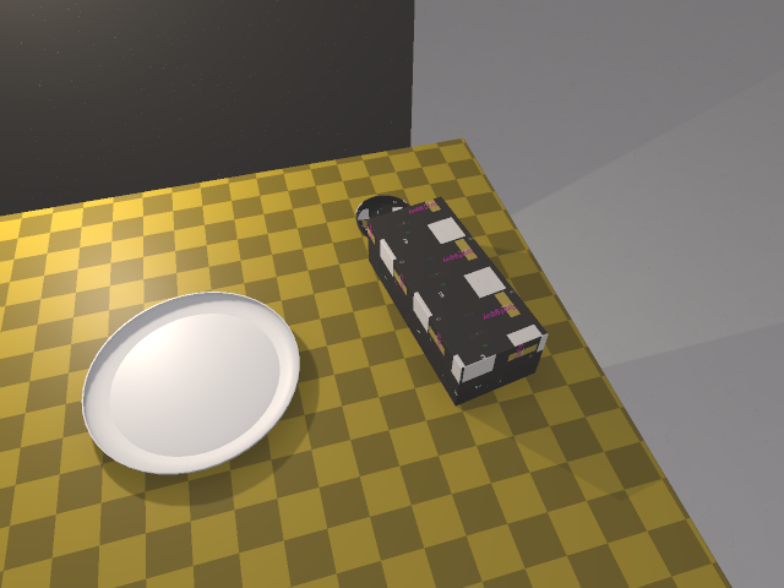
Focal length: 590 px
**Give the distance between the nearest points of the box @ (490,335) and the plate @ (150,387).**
14.2 cm.

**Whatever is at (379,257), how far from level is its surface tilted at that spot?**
90°.

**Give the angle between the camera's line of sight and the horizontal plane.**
50°.

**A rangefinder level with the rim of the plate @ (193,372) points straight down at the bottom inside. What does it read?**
1.4 cm.

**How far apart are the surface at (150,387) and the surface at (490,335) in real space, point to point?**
40.6 cm.

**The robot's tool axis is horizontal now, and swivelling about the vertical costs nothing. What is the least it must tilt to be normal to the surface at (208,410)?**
90°.

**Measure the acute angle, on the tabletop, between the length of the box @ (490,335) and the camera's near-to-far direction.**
25°.

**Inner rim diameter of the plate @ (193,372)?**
24.8 cm.

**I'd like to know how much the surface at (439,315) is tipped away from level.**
0°.

